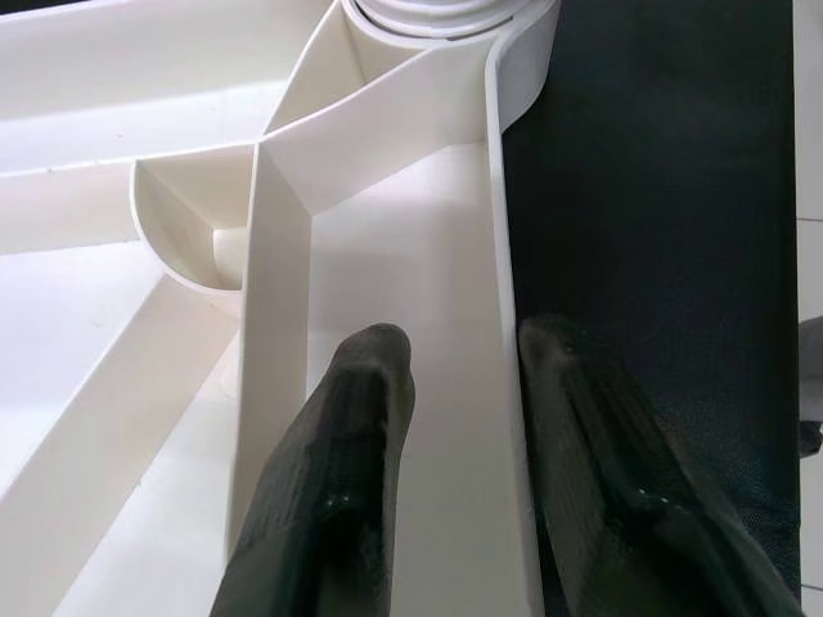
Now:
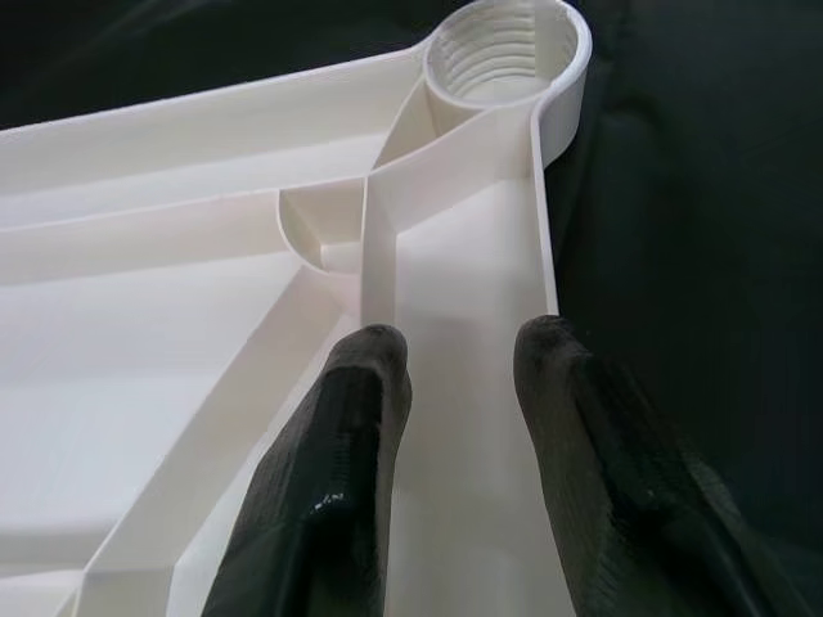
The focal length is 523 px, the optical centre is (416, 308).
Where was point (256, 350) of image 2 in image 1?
[123, 369]
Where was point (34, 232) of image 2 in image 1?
out of view
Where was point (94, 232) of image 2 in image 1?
out of view
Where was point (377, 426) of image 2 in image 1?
on the gripper
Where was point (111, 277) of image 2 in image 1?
out of view
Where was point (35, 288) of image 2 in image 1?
out of view
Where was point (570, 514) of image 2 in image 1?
on the gripper
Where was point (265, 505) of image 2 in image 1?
on the gripper
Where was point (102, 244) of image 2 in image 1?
out of view
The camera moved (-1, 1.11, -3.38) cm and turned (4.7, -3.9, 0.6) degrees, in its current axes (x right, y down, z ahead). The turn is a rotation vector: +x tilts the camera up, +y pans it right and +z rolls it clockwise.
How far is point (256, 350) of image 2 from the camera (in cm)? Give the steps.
Match in image 1: (123, 369)
Lens distortion: small
Without the rotation = (123, 369) rotated by (-4.7, 3.9, -0.6) degrees = (166, 413)
Disparity in x = 166 - 256 = -90 px
Pixels from centre = 166 - 416 = -250 px
Depth = (focal length · move right - pixels from centre · move ahead) / disparity = (523 · (-1) - (-250) · (-3.38)) / (-90) = (-523 - 845) / (-90) = -1368 / (-90) = 15.2 cm
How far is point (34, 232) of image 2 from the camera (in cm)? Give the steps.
Match in image 1: out of view, so can't triangulate
Depth ≈ 20.5 cm
